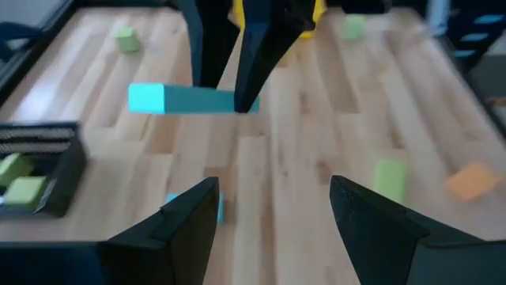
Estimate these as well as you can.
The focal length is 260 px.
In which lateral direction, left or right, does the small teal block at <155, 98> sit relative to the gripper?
left

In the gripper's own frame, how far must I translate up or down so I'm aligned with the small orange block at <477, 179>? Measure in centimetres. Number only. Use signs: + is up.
-7.6

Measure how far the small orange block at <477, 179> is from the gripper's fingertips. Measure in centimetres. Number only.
29.3

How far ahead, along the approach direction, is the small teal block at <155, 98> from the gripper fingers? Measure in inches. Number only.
0.8

